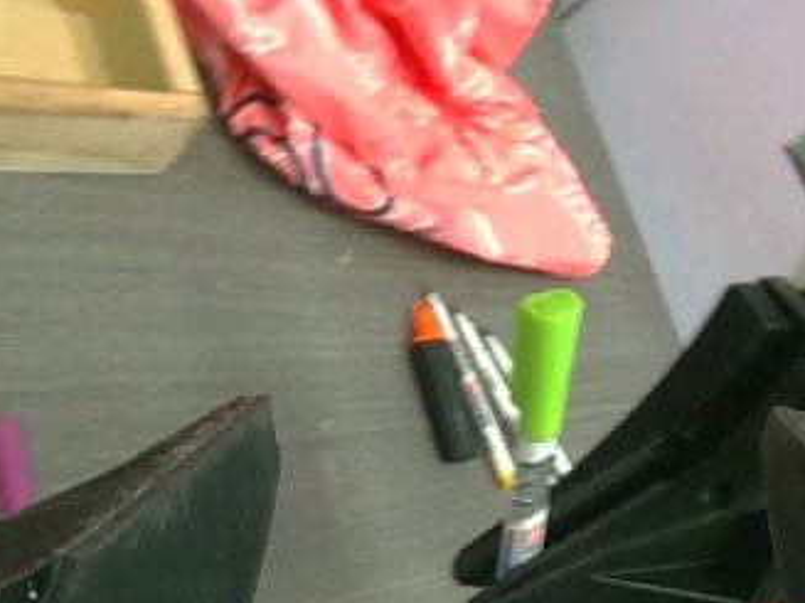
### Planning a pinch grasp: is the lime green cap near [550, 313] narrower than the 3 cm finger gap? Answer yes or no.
yes

